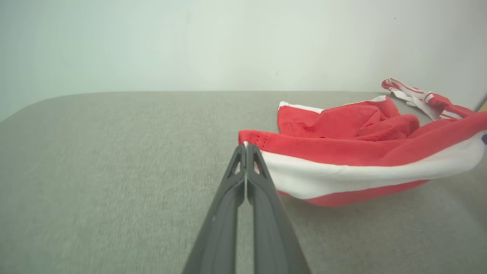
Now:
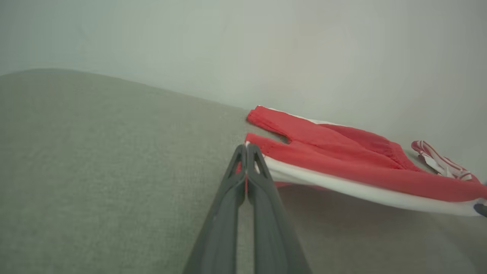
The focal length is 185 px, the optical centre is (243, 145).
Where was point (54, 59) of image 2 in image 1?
[49, 89]
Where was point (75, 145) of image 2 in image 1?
[92, 137]
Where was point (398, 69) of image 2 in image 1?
[356, 19]
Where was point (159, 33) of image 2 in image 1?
[133, 42]
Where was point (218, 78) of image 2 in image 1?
[195, 69]
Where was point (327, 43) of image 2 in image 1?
[283, 13]
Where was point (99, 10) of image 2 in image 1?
[77, 36]
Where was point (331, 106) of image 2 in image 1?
[304, 69]
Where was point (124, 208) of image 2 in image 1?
[139, 166]
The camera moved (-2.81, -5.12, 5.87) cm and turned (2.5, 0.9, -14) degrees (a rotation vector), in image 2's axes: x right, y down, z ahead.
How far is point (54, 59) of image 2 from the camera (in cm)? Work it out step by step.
Same point in image 1: (49, 89)
Lens distortion: too large to triangulate
Depth ≈ 44.9 cm
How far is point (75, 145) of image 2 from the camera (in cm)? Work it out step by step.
Same point in image 1: (92, 137)
Lens distortion: too large to triangulate
Depth ≈ 19.1 cm
